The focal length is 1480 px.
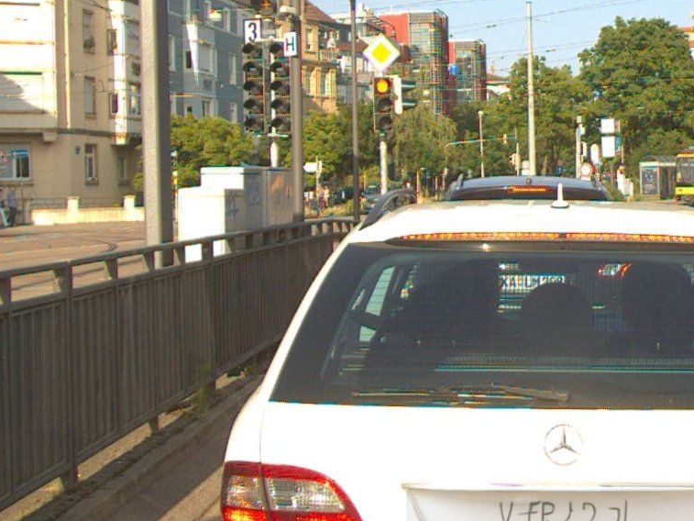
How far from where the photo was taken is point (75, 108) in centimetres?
7917

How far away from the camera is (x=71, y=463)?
6.53m

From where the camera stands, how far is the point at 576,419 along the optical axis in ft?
10.8

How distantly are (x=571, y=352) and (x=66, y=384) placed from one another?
3.64m

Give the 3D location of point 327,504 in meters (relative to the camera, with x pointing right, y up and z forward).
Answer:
(-0.04, -0.52, 3.41)

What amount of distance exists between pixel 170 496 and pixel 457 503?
400cm

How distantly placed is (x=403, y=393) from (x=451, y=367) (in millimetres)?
127

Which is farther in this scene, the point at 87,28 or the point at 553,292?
the point at 87,28

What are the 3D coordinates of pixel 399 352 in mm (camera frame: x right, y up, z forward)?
(129, -215, 3675)

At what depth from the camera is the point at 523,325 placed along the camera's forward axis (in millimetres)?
3440

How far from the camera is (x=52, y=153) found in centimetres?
7824

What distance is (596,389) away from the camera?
3.37 metres

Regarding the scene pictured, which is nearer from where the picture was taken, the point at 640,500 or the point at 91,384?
the point at 640,500

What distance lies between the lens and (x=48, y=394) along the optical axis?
6.42m

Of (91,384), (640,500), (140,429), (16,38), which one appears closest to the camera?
(640,500)

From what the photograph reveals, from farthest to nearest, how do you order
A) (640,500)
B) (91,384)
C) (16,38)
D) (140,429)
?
(16,38), (140,429), (91,384), (640,500)

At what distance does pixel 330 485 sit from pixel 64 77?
252 ft

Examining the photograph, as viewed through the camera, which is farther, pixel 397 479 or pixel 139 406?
pixel 139 406

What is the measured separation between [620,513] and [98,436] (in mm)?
3909

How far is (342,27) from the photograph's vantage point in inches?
904

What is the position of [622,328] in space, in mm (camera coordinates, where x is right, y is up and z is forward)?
(655, -157, 3494)

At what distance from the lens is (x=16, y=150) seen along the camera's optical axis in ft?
242

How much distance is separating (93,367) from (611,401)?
398 centimetres
